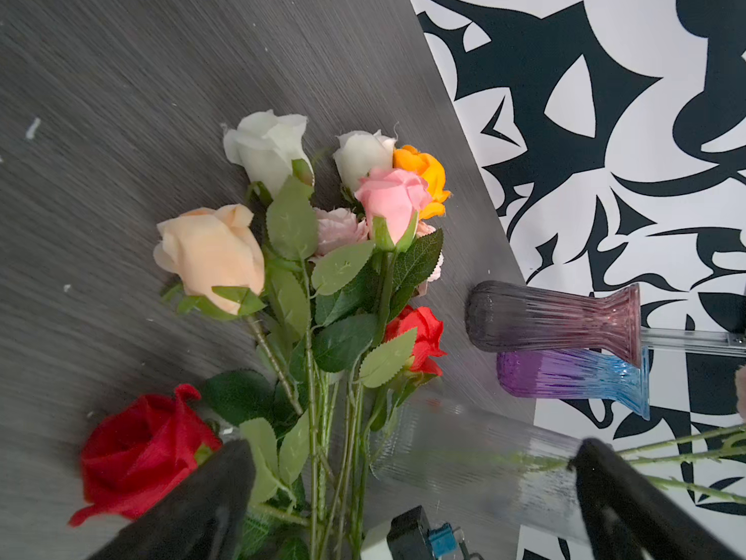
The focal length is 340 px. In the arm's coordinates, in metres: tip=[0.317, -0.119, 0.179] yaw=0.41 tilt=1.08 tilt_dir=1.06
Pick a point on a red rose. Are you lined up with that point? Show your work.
Red rose: pixel (142, 445)
Going straight down, the gripper lands at: (176, 391)
Offset right in the picture ~ -0.017 m
Offset up in the picture ~ -0.017 m
Picture right, in the arm's axes = (cos(yaw), sin(yaw)) = (cos(0.41), sin(0.41)) = (0.917, 0.399)
Picture up, in the arm's axes = (-sin(yaw), cos(yaw)) = (-0.399, 0.917)
Move = offset right * picture right + offset up * picture up = -0.017 * (0.917, 0.399) + (-0.017) * (-0.399, 0.917) = (-0.009, -0.022) m
Goal = tip + move = (0.317, -0.119) + (-0.009, -0.022) = (0.308, -0.141) m
Distance to move = sqrt((-0.009)**2 + (-0.022)**2) = 0.024 m
Lined up (within 0.02 m)? 0.024 >= 0.02, so no
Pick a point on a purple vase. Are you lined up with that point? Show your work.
Purple vase: pixel (516, 319)
Going straight down, the gripper lands at: (176, 391)
Offset right in the picture ~ 0.393 m
Offset up in the picture ~ 0.020 m
Picture right, in the arm's axes = (cos(yaw), sin(yaw)) = (cos(0.41), sin(0.41)) = (0.917, 0.399)
Picture up, in the arm's axes = (-sin(yaw), cos(yaw)) = (-0.399, 0.917)
Move = offset right * picture right + offset up * picture up = 0.393 * (0.917, 0.399) + 0.020 * (-0.399, 0.917) = (0.352, 0.175) m
Goal = tip + move = (0.317, -0.119) + (0.352, 0.175) = (0.669, 0.056) m
Distance to move = sqrt(0.352**2 + 0.175**2) = 0.393 m
Lined up (within 0.02 m)? 0.393 >= 0.02, so no
